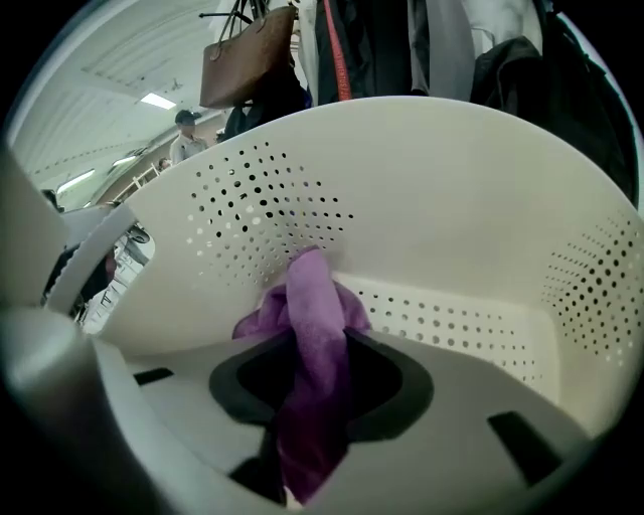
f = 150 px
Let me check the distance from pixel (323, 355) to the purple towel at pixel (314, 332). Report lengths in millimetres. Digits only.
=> 17
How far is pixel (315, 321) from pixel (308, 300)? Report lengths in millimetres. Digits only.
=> 15
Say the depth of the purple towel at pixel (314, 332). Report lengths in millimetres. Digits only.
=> 92
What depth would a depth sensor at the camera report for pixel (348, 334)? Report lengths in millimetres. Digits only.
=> 91
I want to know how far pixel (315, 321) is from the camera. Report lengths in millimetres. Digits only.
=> 94
